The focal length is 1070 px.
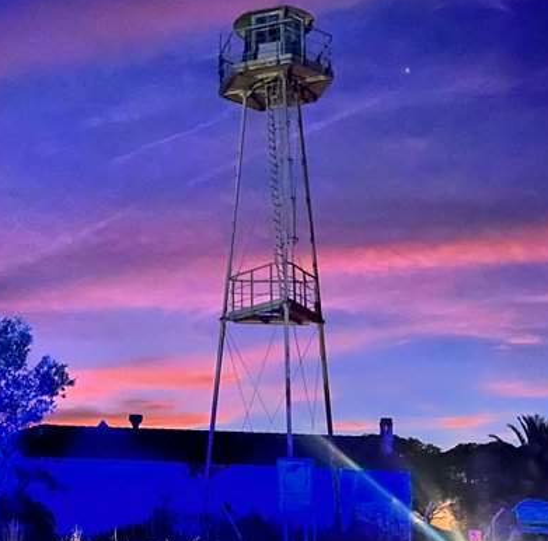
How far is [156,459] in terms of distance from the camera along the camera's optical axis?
4027cm

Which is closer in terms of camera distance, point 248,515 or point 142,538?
point 142,538

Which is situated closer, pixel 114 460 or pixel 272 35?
pixel 272 35

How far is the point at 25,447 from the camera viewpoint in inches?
1506

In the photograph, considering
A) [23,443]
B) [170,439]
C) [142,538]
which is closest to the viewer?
[142,538]

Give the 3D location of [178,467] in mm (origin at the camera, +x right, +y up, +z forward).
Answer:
(-3402, -7029, 38511)

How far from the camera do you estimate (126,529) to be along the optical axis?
33.8 m

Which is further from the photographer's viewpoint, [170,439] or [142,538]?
[170,439]

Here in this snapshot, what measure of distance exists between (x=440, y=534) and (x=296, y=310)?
13139mm

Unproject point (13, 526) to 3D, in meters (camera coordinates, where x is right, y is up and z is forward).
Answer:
(-6.51, -6.39, 26.99)

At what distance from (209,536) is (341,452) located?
41.7 feet

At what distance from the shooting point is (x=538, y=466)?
34382mm

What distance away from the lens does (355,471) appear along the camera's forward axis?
3862 cm

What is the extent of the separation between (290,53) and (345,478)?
15538 millimetres

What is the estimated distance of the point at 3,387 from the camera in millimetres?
32303

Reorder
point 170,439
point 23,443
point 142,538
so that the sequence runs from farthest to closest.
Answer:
point 170,439, point 23,443, point 142,538

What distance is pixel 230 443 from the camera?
44.3m

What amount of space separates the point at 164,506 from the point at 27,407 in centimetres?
755

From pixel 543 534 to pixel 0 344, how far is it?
1854 cm

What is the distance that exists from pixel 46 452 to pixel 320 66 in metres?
17.8

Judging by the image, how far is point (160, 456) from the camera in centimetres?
4111

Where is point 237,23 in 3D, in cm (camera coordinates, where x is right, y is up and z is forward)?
(-113, 769, 3327)

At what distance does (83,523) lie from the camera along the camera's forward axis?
123ft
